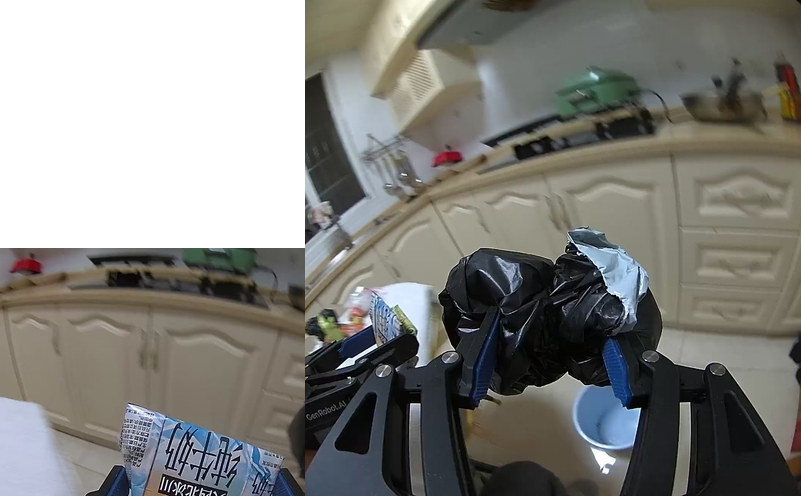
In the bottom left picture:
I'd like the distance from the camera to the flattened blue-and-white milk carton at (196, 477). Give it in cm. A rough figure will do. 10 centimetres
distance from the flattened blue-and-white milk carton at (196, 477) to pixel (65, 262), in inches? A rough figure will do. 65 inches
